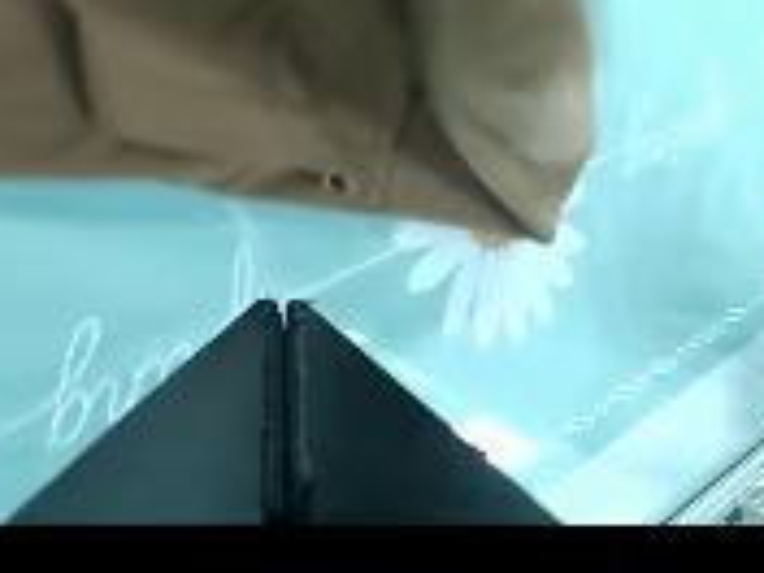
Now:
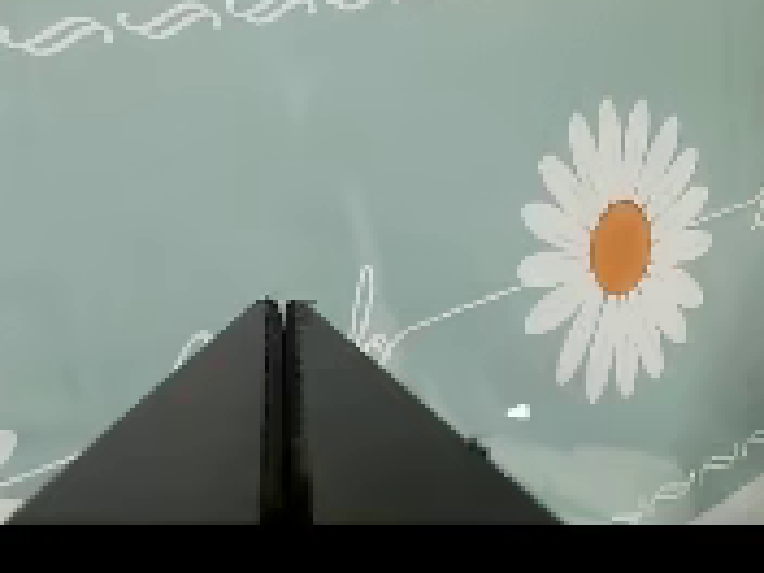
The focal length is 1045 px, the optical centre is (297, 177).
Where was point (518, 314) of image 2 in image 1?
[399, 275]
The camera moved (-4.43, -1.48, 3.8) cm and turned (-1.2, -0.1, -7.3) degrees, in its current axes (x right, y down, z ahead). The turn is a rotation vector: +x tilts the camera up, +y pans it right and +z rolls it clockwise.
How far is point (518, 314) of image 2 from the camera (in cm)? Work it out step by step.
In image 1: (399, 275)
Lens distortion: small
With the camera's turn undone = (399, 275) rotated by (1.2, 0.1, 7.3) degrees = (389, 265)
Shift in x = 389 − 518 = -129 px
Pixels from centre = 389 − 297 = 92 px
Depth = (focal length × move right − pixels from centre × move ahead) / shift = (1045 × (-4.43) − 92 × 3.8) / (-129) = (-4629.35 − 349.6) / (-129) = -4978.95 / (-129) = 38.6 cm
